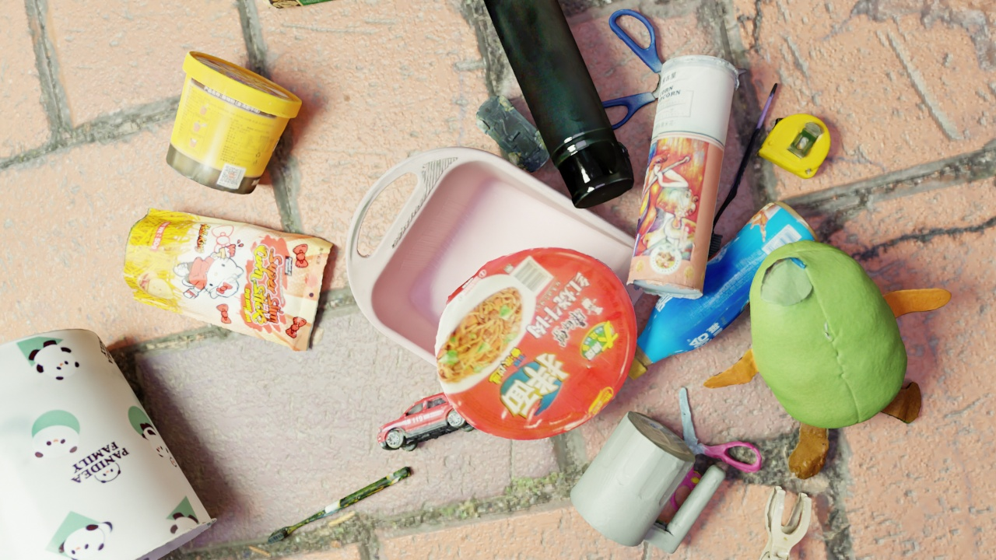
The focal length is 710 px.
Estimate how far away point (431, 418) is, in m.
0.734
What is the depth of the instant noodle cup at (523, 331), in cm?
67.9
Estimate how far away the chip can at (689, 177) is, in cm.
66.3
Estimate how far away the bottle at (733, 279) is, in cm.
69.6
